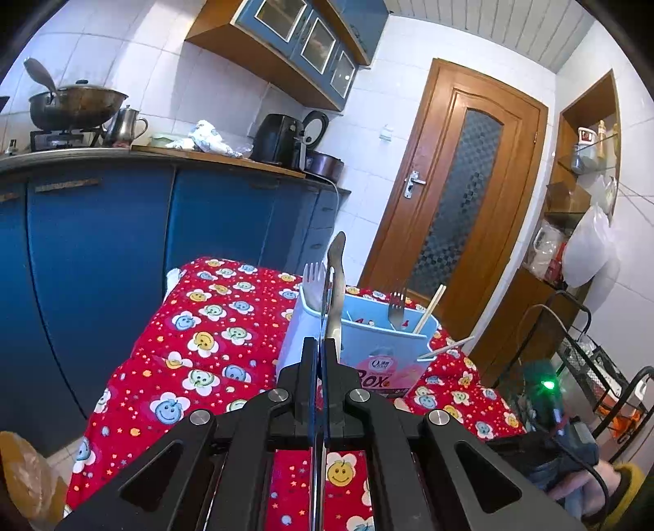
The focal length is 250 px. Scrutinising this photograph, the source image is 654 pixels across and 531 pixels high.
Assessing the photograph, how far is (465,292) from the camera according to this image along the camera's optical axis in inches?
56.44

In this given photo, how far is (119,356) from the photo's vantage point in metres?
0.53

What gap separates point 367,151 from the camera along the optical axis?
147.2 cm

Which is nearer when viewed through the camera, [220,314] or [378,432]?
[378,432]

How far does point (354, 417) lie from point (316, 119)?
1670mm

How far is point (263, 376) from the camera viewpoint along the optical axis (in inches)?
11.61

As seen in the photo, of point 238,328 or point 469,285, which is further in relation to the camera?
point 469,285

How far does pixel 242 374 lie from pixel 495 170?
1656 millimetres

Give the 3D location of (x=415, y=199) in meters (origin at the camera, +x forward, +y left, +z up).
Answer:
(1.414, -0.574, 0.489)

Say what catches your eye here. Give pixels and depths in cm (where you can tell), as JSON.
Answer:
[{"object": "box", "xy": [381, 347], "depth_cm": 25.6}, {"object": "pot", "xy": [77, 110]}, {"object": "wooden door", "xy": [462, 212], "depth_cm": 132.7}, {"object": "metal spoon", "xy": [335, 277], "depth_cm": 13.9}, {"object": "white fork", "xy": [314, 281], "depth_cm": 27.2}, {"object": "wire rack", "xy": [601, 368]}]

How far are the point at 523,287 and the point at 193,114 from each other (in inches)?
73.78

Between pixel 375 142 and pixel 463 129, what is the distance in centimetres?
59.0

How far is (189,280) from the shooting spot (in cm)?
39.9

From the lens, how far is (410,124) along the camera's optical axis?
1.31 m

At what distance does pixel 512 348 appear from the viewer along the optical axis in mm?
1039

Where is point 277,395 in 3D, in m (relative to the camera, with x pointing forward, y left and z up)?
(0.079, 0.015, -0.039)

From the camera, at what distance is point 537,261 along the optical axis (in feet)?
3.15

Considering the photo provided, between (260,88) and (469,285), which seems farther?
(469,285)
